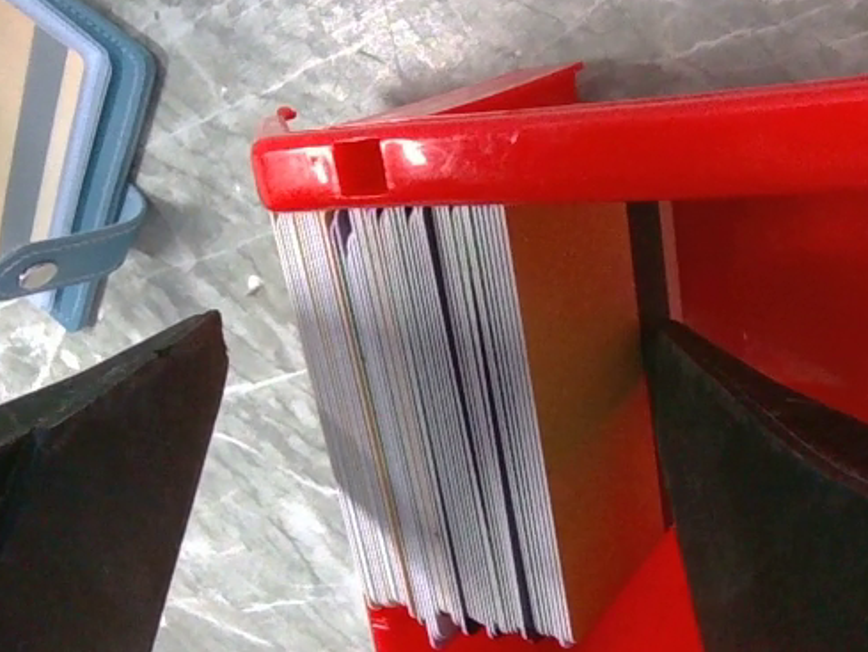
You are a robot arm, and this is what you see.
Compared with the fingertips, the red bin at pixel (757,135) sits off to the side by 1.4 in right.
